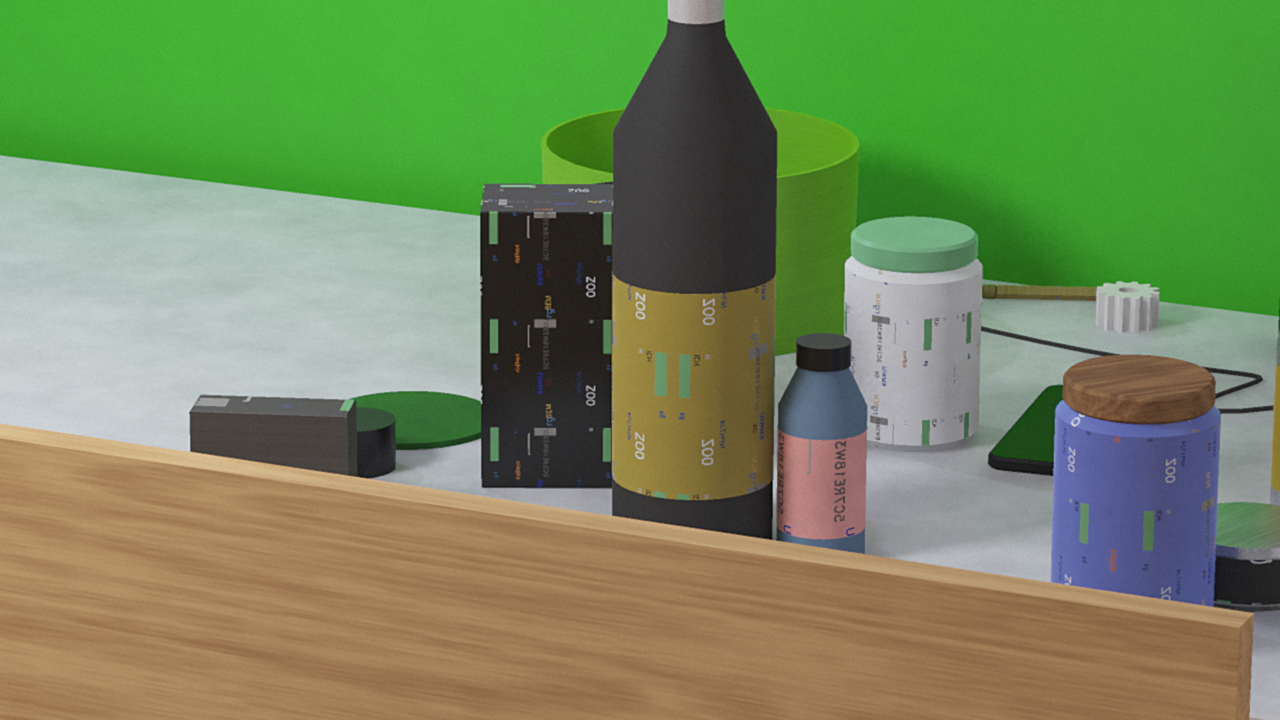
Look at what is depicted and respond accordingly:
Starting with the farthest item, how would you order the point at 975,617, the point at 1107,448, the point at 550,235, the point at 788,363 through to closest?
the point at 788,363
the point at 550,235
the point at 1107,448
the point at 975,617

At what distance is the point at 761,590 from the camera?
7.031ft

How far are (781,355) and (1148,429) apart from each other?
22.70 inches

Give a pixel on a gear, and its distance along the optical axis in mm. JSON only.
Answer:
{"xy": [1127, 307], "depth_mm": 3058}

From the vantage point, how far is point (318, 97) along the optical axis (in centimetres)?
338.6

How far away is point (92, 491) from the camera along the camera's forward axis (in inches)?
89.76

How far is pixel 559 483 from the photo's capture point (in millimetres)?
2755

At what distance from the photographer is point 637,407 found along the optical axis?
2609mm

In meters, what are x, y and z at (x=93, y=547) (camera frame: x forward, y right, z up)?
(2.288, -0.257, -0.088)

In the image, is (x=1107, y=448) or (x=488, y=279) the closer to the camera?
(x=1107, y=448)

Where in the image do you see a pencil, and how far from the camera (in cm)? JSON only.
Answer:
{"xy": [1039, 292], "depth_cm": 312.5}

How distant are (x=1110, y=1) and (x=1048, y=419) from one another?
37.8 centimetres

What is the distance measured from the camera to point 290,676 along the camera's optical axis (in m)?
2.26

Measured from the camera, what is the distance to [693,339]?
258.5 centimetres

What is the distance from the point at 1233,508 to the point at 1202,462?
0.492ft

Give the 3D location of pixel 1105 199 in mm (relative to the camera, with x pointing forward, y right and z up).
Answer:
(3157, 302, 104)

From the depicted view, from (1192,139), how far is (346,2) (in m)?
0.61

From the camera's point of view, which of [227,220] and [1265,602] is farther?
[227,220]

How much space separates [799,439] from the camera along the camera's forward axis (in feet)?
8.58
